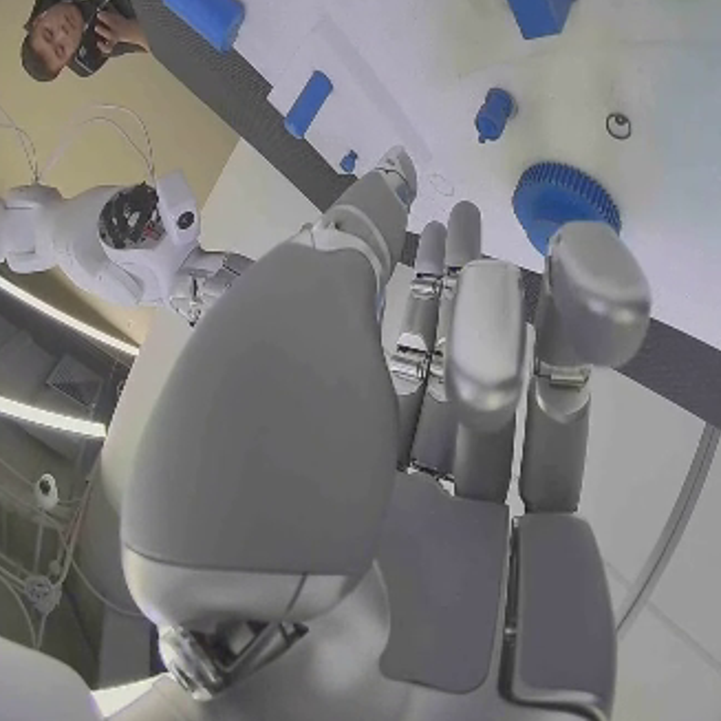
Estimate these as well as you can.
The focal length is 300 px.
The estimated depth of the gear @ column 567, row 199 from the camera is 12 cm.
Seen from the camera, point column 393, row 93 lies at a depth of 15 cm.
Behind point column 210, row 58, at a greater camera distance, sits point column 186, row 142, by 77 cm.
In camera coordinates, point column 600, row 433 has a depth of 66 cm.
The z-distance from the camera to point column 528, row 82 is 9 cm.
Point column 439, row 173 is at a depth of 21 cm.
